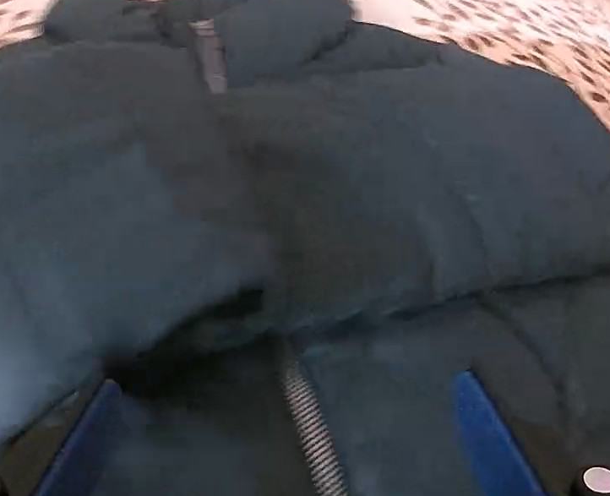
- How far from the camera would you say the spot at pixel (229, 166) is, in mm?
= 213
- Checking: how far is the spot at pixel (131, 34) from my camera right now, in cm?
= 32.3
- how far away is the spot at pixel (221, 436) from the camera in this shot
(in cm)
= 17.3
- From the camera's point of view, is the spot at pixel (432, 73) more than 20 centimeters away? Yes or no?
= Yes.
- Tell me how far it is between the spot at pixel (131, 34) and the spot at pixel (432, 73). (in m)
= 0.213
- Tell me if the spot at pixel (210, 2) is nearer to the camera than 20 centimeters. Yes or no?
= No.
